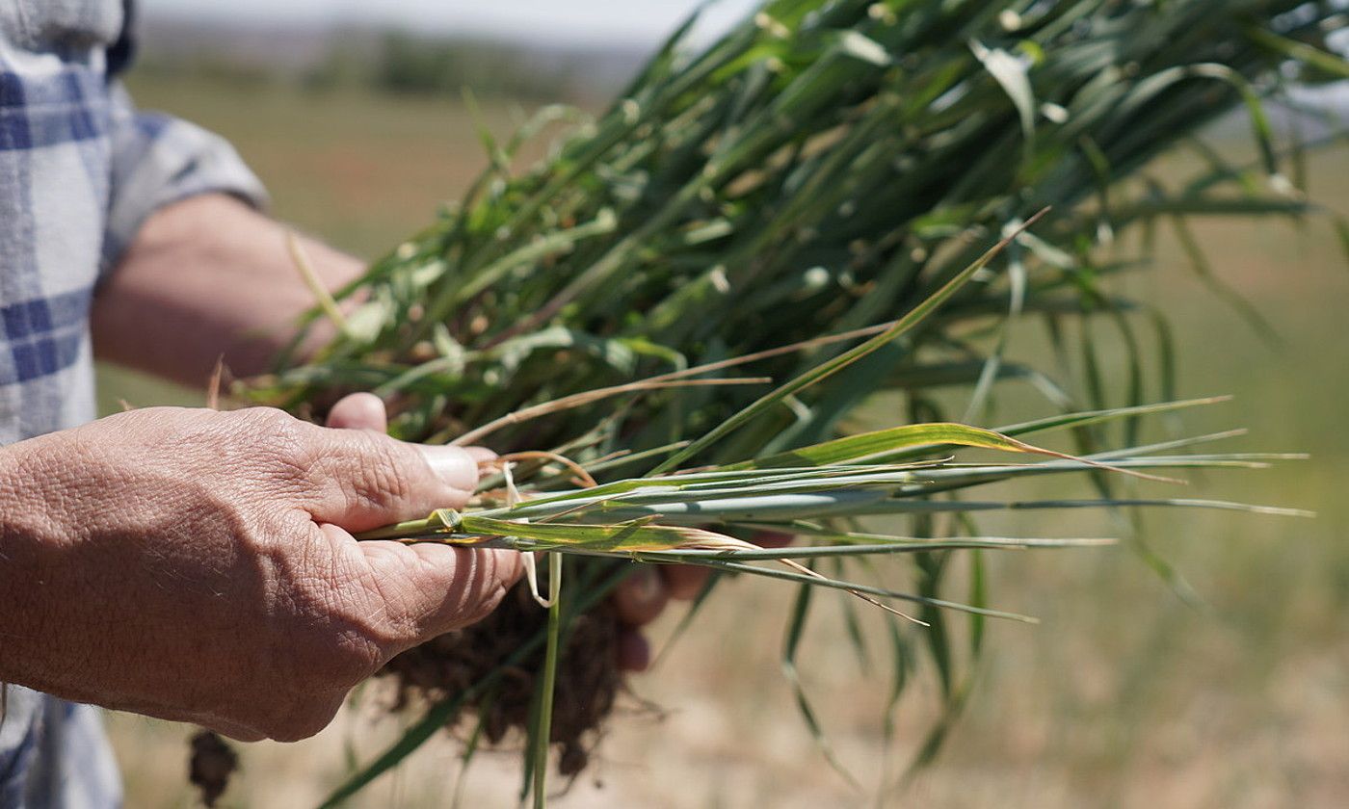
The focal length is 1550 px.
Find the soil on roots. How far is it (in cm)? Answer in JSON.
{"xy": [518, 680], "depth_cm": 86.0}
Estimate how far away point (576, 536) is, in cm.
67.5
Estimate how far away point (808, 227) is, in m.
0.86
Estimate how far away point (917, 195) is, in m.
0.90
